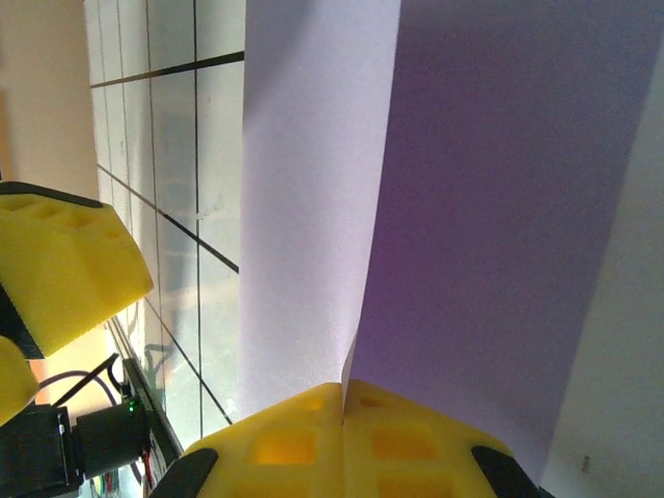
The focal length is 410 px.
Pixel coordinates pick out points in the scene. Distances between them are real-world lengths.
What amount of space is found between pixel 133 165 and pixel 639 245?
0.40 metres

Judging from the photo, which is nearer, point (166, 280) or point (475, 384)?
point (475, 384)

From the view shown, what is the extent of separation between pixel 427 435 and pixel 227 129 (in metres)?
0.17

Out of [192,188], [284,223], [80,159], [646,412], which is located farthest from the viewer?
[80,159]

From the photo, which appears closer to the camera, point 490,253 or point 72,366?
point 490,253

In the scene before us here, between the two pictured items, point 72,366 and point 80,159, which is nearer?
point 80,159

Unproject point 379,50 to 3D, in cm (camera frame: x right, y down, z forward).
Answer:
(1.3, -5.5, 11.0)

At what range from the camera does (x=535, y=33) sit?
0.08m

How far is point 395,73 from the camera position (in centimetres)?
10.6

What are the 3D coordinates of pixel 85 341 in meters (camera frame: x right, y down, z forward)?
(-0.420, 0.151, 0.693)

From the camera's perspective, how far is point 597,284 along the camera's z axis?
0.07 meters

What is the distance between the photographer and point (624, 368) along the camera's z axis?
7.3cm

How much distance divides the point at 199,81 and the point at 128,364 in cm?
41.0

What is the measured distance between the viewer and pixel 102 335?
0.70 metres

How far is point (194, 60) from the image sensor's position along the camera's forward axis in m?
0.23

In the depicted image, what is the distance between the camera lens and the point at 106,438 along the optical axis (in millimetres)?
405

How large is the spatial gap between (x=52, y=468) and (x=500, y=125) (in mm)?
458

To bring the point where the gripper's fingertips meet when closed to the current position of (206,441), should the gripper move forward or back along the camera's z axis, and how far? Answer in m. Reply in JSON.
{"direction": "back", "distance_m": 0.026}

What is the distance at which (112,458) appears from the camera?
405 mm

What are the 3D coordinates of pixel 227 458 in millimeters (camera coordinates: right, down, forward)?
(-16, 31, 62)

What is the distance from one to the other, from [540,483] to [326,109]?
117mm

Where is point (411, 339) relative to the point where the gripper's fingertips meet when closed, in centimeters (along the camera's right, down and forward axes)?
(2.0, -1.1, 2.0)

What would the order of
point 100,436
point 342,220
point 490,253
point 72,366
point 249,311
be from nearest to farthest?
point 490,253, point 342,220, point 249,311, point 100,436, point 72,366

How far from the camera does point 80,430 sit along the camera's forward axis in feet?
1.31

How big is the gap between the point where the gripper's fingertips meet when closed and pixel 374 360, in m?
0.04

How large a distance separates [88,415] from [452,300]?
1.481 feet

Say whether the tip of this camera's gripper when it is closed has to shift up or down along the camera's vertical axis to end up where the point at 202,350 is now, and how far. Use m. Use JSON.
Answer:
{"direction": "down", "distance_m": 0.030}
